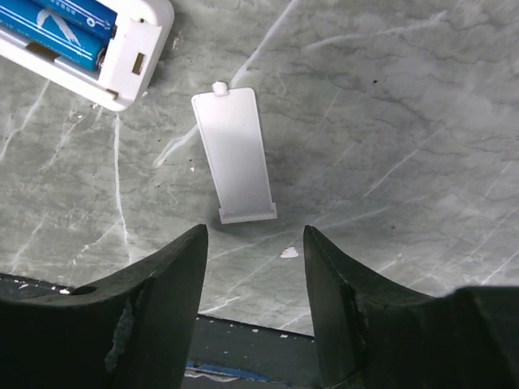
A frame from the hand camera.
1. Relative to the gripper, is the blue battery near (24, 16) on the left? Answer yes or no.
yes
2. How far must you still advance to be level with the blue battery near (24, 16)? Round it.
1 centimetre
